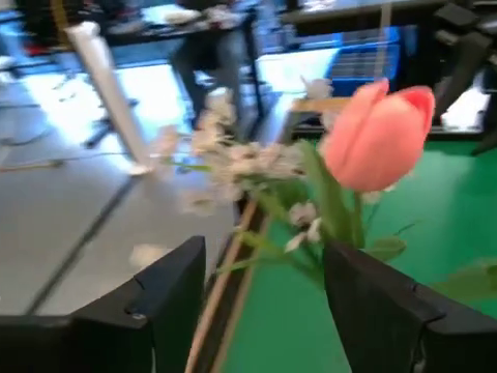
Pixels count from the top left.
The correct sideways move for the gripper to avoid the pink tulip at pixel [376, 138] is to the left.
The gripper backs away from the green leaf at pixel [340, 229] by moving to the left.
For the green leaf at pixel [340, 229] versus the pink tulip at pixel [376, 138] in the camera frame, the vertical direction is down.
